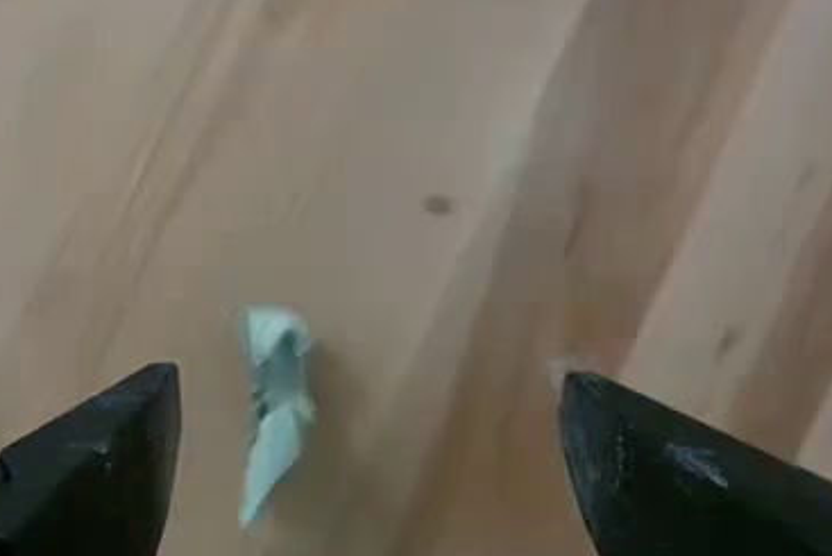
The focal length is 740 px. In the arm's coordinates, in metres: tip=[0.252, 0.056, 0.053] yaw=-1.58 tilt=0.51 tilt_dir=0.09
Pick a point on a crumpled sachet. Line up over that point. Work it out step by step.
Crumpled sachet: pixel (273, 414)
Going straight down, the gripper lands at: (375, 405)
Offset right in the image ≈ -0.024 m
Offset up in the image ≈ -0.002 m
Image right, in the arm's axes = (cos(yaw), sin(yaw)) = (cos(-1.58), sin(-1.58)) = (-0.009, -1.000)
Image up, in the arm's axes = (-sin(yaw), cos(yaw)) = (1.000, -0.009)
Move = offset right × image right + offset up × image up = -0.024 × (-0.009, -1.000) + (-0.002) × (1.000, -0.009) = (-0.002, 0.024) m
New position = tip + move = (0.252, 0.056) + (-0.002, 0.024) = (0.250, 0.080) m
Length of the move = √((-0.002)² + 0.024²) = 0.024 m
Lined up before the move (within 0.02 m)? 0.024 ≥ 0.02, so no
